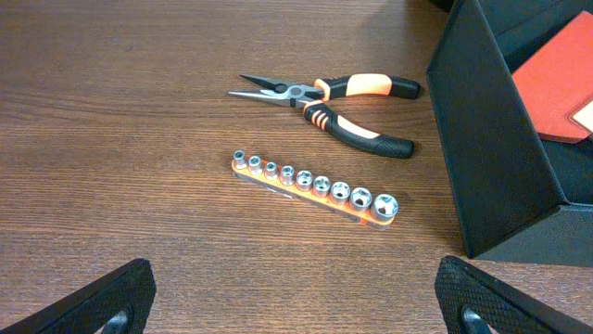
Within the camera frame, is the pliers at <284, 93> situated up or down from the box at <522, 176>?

Up.

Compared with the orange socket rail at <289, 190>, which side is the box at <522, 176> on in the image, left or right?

Right.

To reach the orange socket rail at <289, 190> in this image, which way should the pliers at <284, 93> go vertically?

Down.

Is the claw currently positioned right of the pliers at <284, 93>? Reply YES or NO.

YES.

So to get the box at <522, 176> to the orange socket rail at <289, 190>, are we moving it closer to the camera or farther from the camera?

Farther.

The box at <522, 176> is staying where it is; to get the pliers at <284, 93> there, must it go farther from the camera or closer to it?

Closer.

